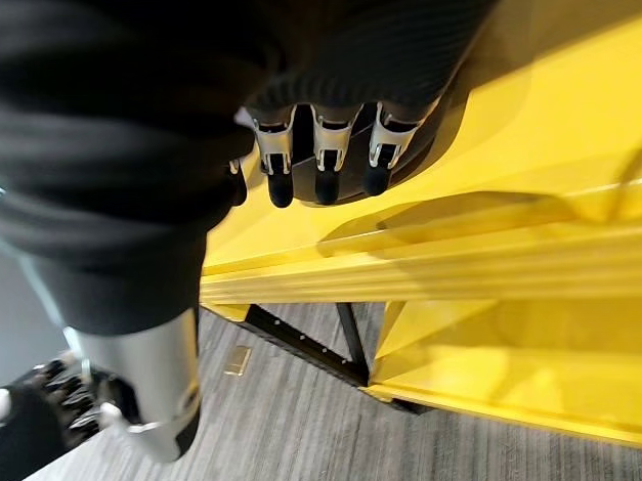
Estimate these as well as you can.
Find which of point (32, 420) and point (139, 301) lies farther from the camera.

point (32, 420)

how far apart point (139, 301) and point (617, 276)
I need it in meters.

0.154 metres

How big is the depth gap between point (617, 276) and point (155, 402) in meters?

0.044 metres

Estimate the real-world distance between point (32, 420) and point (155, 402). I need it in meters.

0.220 metres

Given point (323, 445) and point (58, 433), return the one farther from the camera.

point (323, 445)

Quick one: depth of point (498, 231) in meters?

0.134 metres

